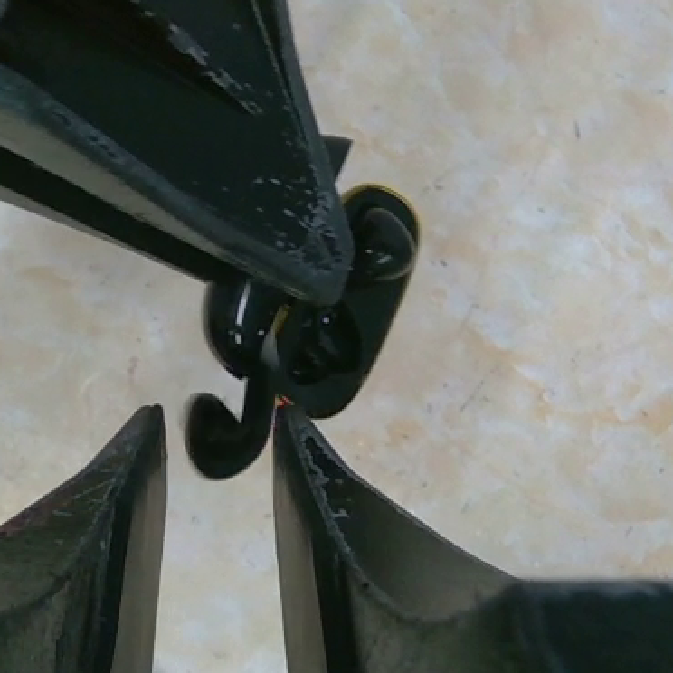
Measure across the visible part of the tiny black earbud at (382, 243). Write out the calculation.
True span: about 1.5 cm
Edges: (382, 208), (382, 281)
Span in the image = 281 - 208 = 73 px
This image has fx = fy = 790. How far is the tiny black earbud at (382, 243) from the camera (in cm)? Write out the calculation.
Depth = focal length * true span / span in the image = 790 * 1.5 / 73 = 16.2 cm
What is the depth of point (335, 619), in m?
0.069
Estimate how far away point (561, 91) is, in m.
0.338
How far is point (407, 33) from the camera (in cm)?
33.4
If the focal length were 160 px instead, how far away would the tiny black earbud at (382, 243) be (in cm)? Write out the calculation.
Depth = focal length * true span / span in the image = 160 * 1.5 / 73 = 3.3 cm
